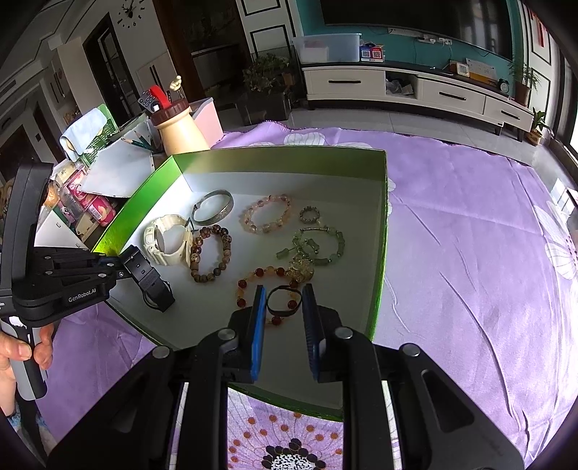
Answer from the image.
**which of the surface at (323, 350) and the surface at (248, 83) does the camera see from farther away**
the surface at (248, 83)

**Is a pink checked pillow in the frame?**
no

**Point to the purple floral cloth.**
(470, 253)

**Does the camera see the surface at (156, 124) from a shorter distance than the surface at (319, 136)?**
yes

